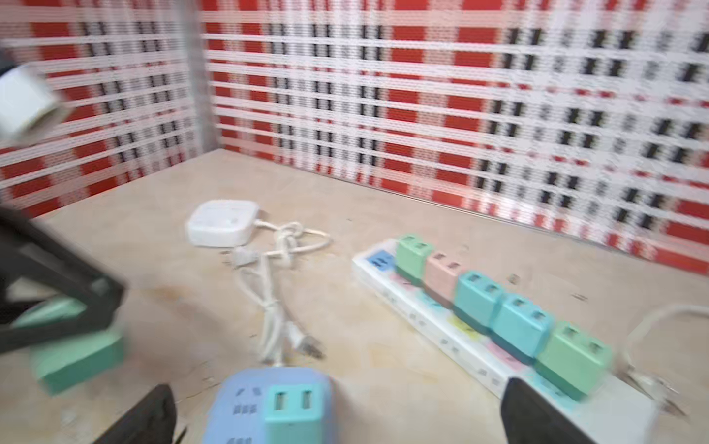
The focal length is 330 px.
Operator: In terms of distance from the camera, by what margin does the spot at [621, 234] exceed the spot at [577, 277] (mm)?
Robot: 99
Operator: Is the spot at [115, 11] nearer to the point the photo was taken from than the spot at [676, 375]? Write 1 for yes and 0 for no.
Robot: 0
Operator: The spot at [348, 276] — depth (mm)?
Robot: 453
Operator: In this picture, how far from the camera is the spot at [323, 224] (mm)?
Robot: 565
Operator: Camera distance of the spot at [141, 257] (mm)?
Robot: 461
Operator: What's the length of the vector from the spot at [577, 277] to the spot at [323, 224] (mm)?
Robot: 378
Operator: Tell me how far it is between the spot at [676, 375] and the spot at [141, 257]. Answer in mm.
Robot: 648
